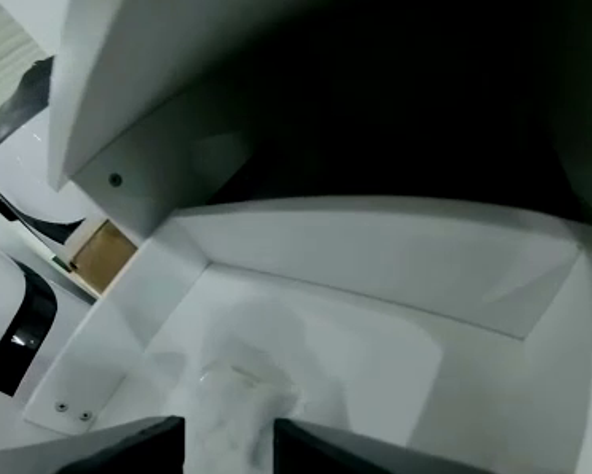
Question: What's the distance to the surface at [186, 304] from the camera position?
Answer: around 26.2 cm

Question: I'd like to know the distance between the surface at [186, 244] and the surface at [167, 396].
Answer: around 18.0 cm

Question: Assess if the surface at [167, 396] is at a larger distance from the camera than the surface at [18, 315].
Answer: no

